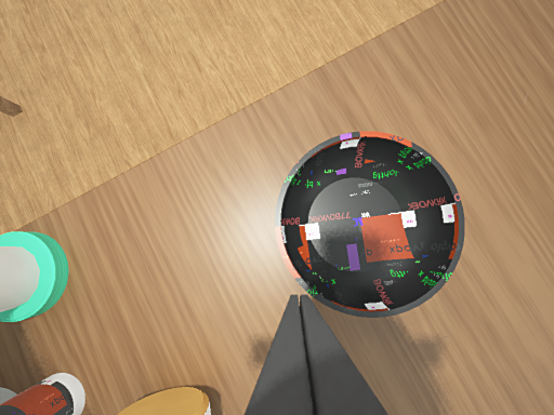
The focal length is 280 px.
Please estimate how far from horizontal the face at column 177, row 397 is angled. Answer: 90 deg
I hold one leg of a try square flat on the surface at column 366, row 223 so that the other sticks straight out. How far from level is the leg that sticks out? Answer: 90 deg
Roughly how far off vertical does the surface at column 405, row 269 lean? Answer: 42 deg
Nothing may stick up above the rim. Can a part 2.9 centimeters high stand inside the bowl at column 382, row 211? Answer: yes
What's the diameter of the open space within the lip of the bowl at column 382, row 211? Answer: 14.4 centimeters
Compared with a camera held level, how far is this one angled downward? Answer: 83 deg
